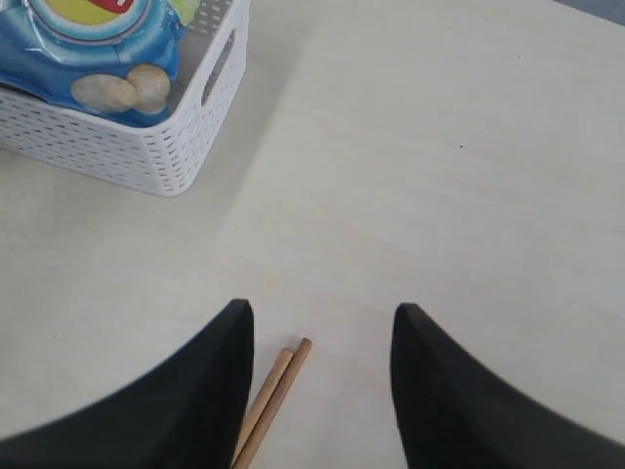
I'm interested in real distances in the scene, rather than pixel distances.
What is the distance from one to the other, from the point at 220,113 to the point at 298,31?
0.11m

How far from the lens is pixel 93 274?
0.28 meters

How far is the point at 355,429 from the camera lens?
26.1cm

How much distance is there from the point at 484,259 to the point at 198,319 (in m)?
0.18

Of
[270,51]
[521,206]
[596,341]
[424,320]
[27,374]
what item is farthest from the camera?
[270,51]

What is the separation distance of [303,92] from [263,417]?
217 millimetres

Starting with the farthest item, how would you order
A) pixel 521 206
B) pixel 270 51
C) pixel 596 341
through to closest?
1. pixel 270 51
2. pixel 521 206
3. pixel 596 341

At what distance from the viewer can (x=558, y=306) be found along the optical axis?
0.30m

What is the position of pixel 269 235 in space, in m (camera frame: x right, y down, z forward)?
(-0.026, 0.013, 0.301)

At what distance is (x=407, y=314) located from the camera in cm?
11.1

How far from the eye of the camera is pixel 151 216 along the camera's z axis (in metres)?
0.30

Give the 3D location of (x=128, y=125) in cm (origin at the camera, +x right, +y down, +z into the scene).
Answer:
(-8.7, -4.3, 23.1)

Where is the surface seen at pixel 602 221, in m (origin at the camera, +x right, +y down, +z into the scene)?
(0.196, 0.004, 0.328)

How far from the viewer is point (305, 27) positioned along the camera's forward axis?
0.37m

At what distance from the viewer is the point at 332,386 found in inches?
10.56

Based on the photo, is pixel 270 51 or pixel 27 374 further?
pixel 270 51

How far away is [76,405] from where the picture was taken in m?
0.25

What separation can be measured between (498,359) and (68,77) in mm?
266

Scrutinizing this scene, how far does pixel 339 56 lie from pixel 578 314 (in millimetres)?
239

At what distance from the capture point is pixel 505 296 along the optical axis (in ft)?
0.98

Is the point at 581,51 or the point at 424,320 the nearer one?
the point at 424,320

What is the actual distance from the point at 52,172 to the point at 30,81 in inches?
4.51
